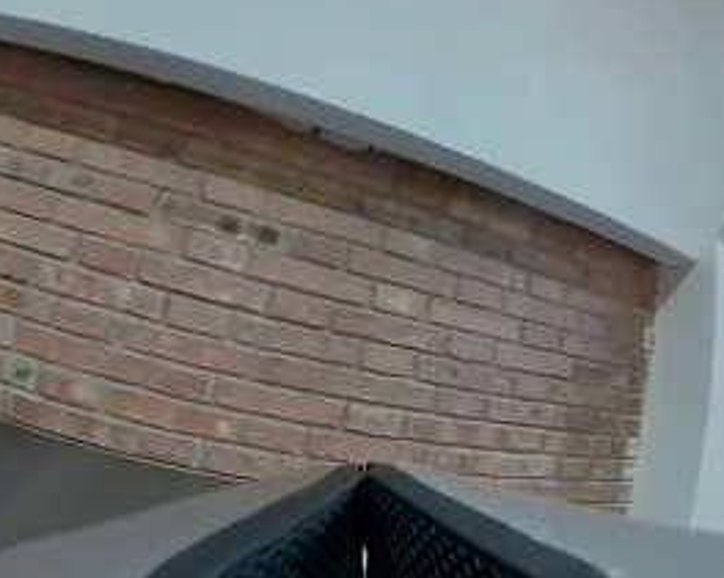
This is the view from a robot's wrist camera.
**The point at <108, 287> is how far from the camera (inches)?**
26.9 in

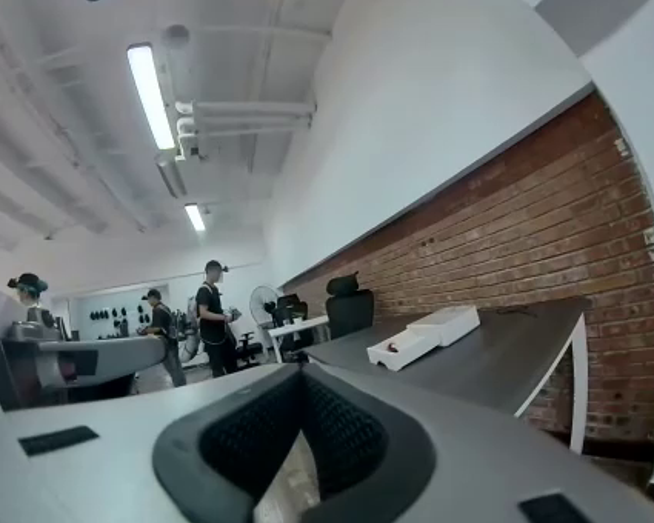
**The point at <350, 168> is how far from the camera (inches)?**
71.0 in

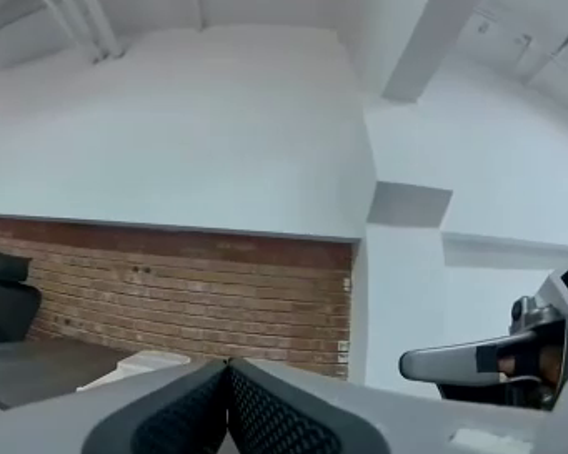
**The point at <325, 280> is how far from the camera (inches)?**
51.8 in

